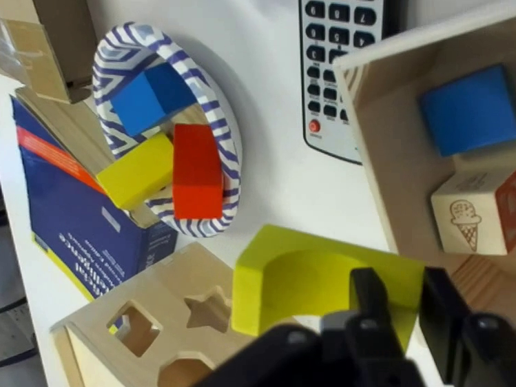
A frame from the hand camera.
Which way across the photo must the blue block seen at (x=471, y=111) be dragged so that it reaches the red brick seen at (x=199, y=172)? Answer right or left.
left
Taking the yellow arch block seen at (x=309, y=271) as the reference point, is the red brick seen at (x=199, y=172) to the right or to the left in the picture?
left
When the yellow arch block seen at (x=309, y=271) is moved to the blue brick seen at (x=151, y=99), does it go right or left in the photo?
left
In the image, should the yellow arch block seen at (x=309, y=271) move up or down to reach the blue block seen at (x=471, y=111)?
up
